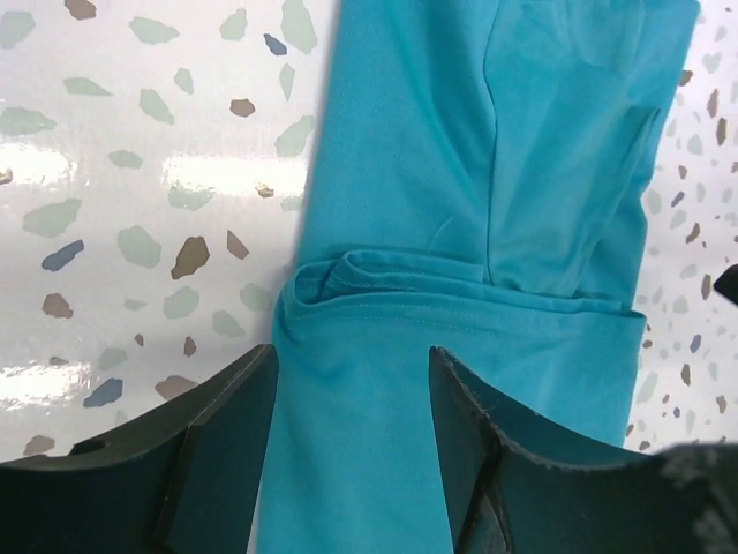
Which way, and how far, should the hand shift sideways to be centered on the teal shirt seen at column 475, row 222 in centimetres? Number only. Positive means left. -6.2
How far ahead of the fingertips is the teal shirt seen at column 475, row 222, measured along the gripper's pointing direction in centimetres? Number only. 10.3
